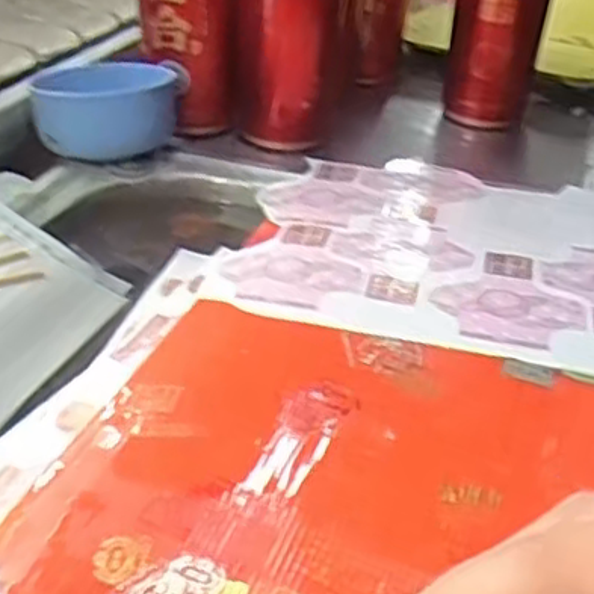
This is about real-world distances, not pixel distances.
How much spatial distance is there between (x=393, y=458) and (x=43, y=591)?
0.162m

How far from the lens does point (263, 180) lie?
0.680m

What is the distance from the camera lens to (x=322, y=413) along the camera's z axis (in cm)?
43.7

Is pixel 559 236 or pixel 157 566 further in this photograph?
pixel 559 236

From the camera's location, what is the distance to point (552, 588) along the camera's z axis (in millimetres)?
168

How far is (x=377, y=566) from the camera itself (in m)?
0.357

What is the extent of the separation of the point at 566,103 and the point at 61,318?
1.807 ft

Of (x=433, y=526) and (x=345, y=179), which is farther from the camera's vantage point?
(x=345, y=179)

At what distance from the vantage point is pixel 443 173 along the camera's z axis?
0.684 meters

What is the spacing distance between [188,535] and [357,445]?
9.5 cm

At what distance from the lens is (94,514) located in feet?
1.210

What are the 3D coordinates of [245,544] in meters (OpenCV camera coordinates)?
(-0.021, 0.099, 0.362)

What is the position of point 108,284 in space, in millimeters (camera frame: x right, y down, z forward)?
(-121, -8, 583)

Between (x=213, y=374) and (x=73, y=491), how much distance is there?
10.6 centimetres

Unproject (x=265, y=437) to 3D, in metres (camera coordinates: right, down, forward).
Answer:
(-0.015, 0.065, 0.422)

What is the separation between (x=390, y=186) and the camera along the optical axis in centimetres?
66.0

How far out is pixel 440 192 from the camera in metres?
0.662

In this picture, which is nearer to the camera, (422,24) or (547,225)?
(547,225)

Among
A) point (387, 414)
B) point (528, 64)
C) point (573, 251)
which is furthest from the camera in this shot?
point (528, 64)

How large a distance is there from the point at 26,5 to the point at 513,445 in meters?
0.658

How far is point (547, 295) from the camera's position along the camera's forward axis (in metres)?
0.544

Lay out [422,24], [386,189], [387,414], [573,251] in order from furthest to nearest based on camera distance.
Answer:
[422,24]
[386,189]
[573,251]
[387,414]

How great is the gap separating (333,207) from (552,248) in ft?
0.490
